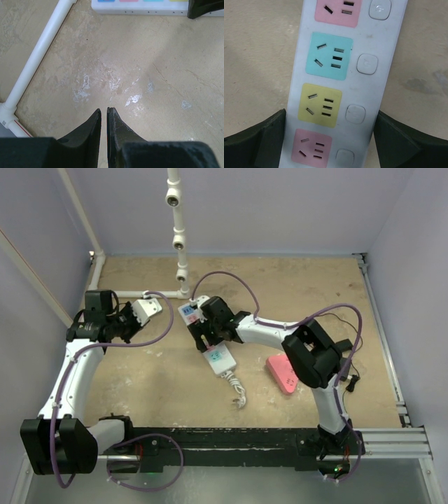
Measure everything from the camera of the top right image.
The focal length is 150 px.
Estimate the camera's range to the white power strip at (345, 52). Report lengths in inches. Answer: Somewhere near 4.4 inches.
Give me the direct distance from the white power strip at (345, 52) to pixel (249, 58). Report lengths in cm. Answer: roughly 10.9 centimetres
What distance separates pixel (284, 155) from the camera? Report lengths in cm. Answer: Somewhere near 12.9 centimetres.
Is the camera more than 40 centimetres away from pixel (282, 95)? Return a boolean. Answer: False
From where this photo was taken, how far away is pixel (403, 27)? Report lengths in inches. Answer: Depth: 5.7 inches.
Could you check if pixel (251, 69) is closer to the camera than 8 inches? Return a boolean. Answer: True
